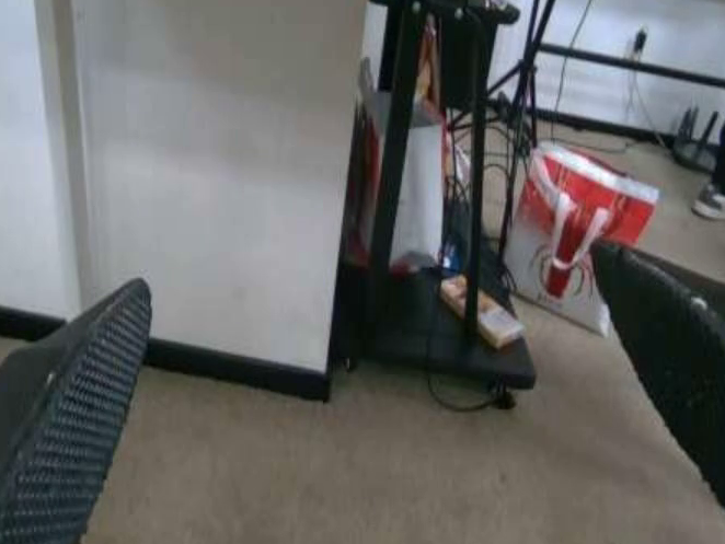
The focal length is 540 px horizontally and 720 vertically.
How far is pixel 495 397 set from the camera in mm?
1110

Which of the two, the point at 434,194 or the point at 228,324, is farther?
the point at 434,194

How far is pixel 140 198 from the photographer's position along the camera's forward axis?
86.2 cm

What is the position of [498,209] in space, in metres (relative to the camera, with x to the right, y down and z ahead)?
(0.419, -0.145, 1.676)

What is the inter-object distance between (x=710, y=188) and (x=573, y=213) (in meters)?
1.363

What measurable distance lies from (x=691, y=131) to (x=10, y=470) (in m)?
3.358

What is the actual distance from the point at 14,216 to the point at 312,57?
564mm

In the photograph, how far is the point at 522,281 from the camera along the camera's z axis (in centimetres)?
140.1

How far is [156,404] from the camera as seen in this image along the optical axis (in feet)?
3.014

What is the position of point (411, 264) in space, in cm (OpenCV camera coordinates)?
(10.6, -1.2, 118.2)

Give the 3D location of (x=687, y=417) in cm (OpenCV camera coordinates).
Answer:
(5.3, 1.8, 9.2)

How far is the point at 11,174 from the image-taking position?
849 millimetres

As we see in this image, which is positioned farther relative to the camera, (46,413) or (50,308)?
(50,308)

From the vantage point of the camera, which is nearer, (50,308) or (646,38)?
(50,308)

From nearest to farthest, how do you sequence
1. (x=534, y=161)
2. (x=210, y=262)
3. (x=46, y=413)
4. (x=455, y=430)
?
1. (x=46, y=413)
2. (x=210, y=262)
3. (x=455, y=430)
4. (x=534, y=161)

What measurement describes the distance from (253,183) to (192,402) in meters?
0.320

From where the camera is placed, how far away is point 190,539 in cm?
75.6

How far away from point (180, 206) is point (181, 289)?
0.400 feet

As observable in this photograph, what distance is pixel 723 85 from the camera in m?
2.680

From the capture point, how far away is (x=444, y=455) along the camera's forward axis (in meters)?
0.970

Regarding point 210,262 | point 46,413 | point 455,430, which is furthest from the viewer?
point 455,430

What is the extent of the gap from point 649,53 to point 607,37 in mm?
232

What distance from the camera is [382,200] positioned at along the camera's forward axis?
3.238ft
